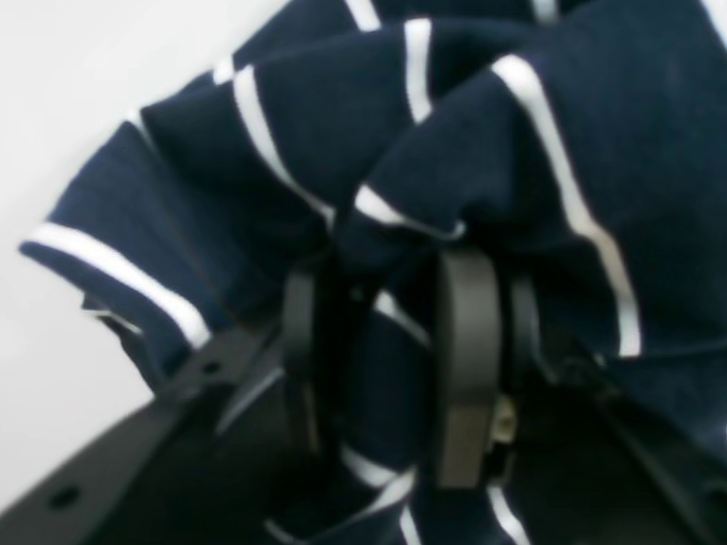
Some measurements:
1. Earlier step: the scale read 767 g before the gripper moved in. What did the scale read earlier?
767 g
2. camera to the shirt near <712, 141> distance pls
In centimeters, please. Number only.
8.6
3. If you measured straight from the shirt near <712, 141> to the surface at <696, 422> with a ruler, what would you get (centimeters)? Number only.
5.7
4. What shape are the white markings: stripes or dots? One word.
Stripes
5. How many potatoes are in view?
None, zero potatoes
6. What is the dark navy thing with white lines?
It is a crumpled piece of fabric, probably a garment such as a shirt.
